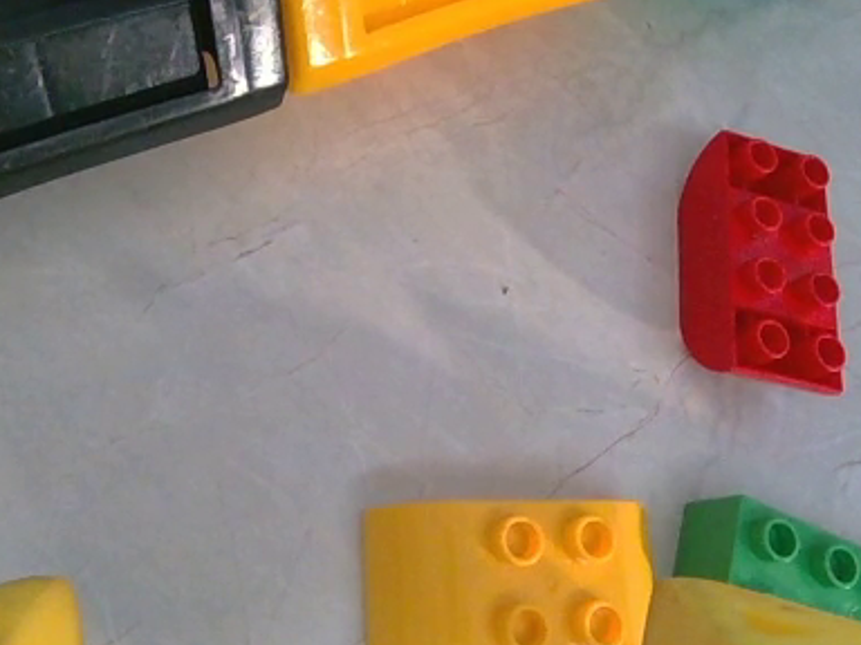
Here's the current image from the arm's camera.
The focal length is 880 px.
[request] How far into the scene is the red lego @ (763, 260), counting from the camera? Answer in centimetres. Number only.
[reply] 20.9
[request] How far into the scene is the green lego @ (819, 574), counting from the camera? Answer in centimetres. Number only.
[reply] 18.4
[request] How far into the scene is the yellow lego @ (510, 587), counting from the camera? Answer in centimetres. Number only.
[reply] 16.4
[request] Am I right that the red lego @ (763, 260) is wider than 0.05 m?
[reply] no
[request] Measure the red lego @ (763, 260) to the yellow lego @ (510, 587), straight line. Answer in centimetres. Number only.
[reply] 10.3
